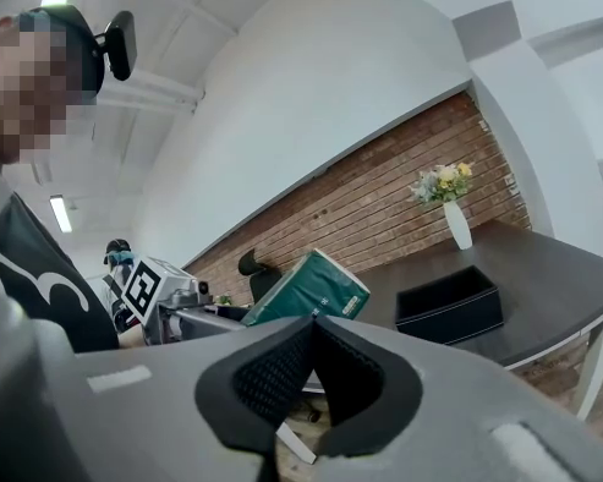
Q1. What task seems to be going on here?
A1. Handling a green package with a gripper

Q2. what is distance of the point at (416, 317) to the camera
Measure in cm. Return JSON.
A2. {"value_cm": 29.7}

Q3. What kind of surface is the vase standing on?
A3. A dark tabletop

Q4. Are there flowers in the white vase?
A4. Yes, there are.

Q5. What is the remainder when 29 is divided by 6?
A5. The remainder is 5, because 6 times 4 is 24 and 29 minus 24 is 5.

